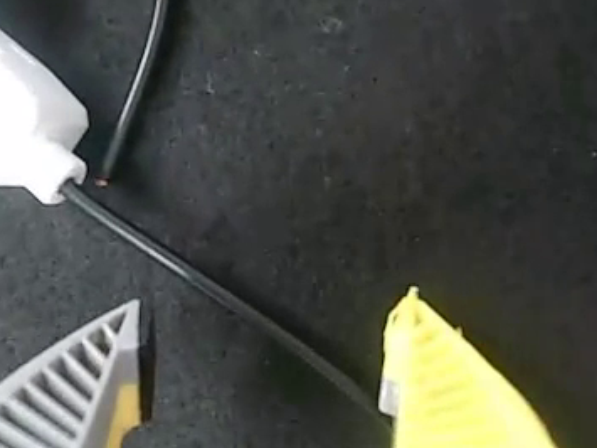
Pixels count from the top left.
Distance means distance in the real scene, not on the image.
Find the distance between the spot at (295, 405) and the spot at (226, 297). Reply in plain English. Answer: I'd say 2.3cm.
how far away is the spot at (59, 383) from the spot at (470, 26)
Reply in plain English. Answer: Looks like 9.0cm.
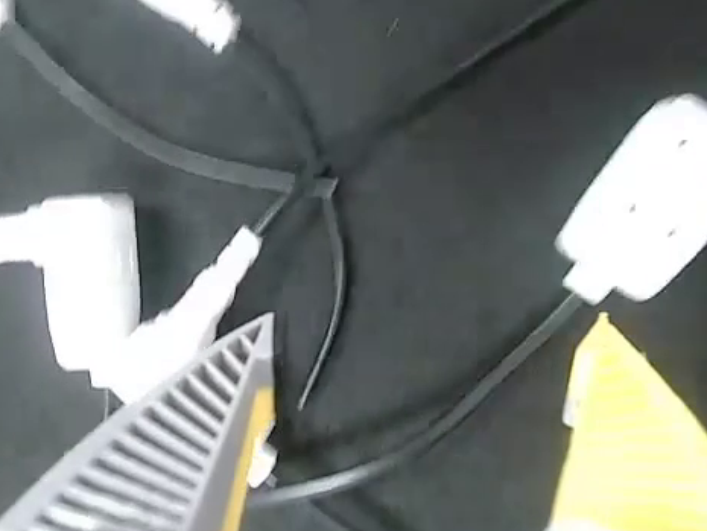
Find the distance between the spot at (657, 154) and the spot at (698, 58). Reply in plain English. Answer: I'd say 3.5cm.
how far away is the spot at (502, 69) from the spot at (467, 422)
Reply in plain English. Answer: Looks like 10.8cm.
